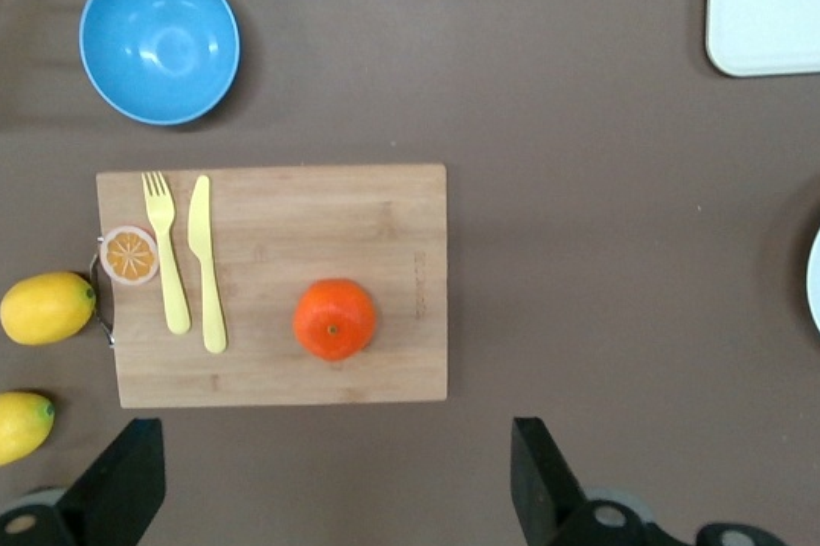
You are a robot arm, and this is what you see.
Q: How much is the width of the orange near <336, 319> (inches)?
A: About 2.9 in
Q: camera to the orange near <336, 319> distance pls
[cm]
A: About 51.9 cm
